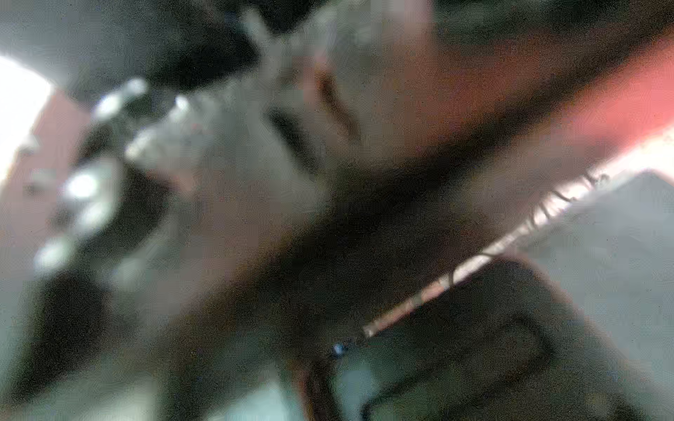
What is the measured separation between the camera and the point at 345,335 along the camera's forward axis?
61 millimetres

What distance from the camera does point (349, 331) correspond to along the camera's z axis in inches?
2.43
